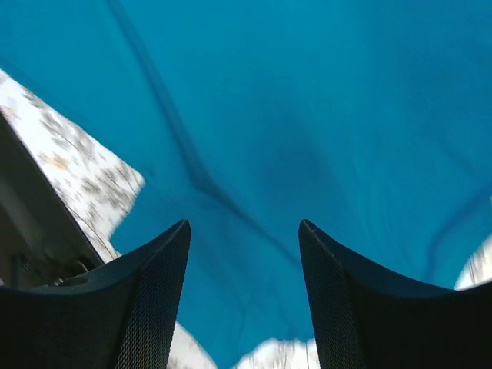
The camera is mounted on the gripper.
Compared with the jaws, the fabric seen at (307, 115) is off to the right.
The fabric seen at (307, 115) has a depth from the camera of 22.1cm.
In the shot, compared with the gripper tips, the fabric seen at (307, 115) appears higher.
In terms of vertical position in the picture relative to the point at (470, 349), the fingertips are further up.
